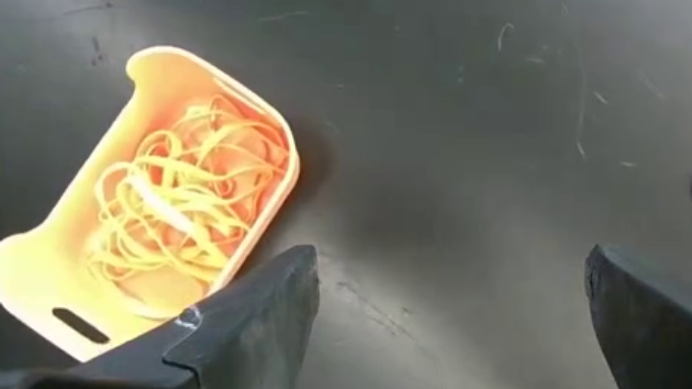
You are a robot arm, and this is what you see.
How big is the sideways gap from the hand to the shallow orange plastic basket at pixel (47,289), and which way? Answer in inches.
8.2 in to the left.
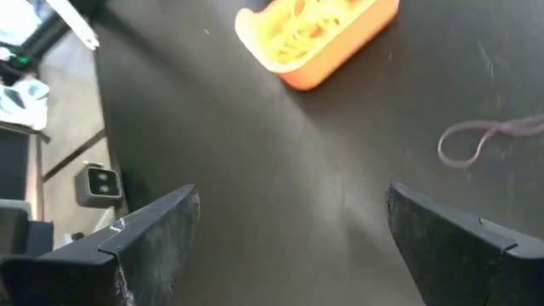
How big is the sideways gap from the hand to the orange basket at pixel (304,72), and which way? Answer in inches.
0.9 in to the right.
